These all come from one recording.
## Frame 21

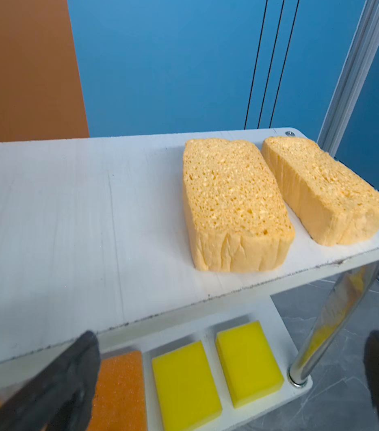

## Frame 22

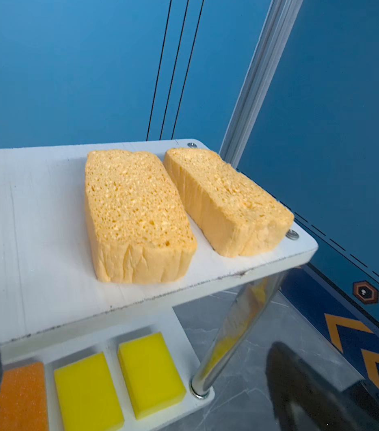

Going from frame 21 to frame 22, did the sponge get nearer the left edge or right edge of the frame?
Left edge
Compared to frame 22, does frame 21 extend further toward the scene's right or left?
Left
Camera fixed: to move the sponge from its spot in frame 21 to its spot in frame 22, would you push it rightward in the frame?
No
